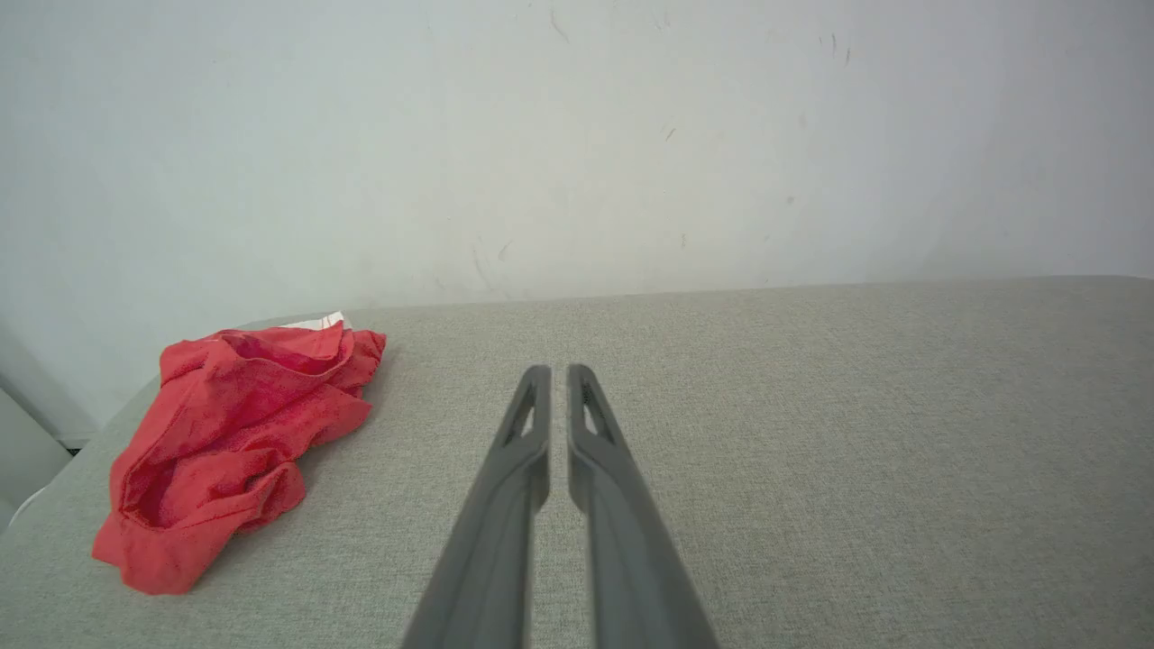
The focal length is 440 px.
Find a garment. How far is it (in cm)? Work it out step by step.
Location: (234, 443)
Edges: (172, 594), (291, 325)
Span in the image = sqrt((291 - 172)^2 + (594 - 325)^2) = 294 px
Actual span ≈ 17.8 cm
Distance from the camera = focal length * actual span / span in the image = 440 * 17.8 / 294 = 26.6 cm
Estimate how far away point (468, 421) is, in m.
0.297
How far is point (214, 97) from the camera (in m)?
0.455
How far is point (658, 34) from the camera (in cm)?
43.4
